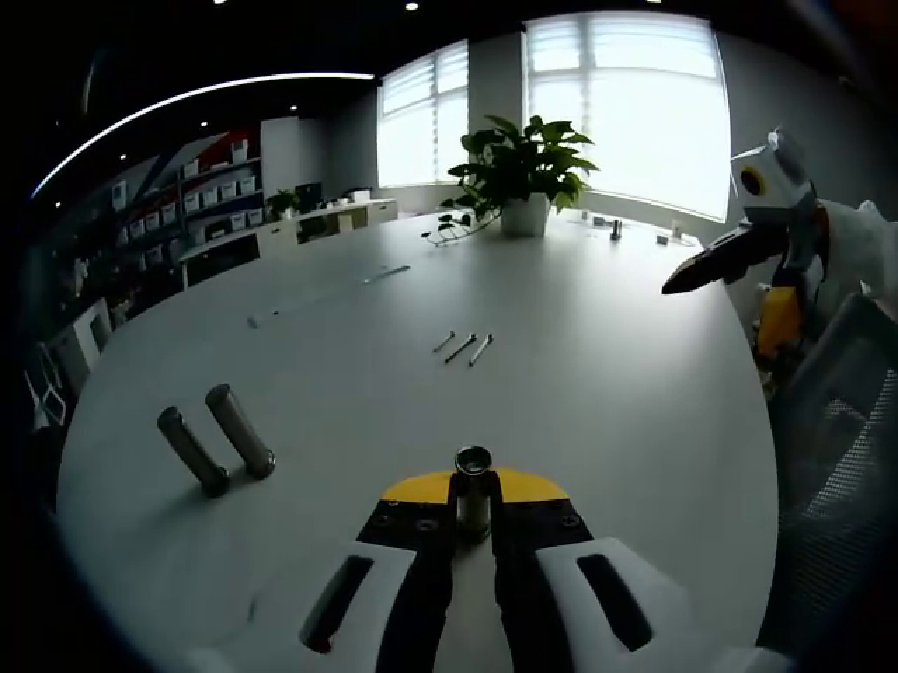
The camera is 6.0 inches above the tabletop.
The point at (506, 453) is 0.0 inches above the tabletop.
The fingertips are 1.7 inches off the tabletop.
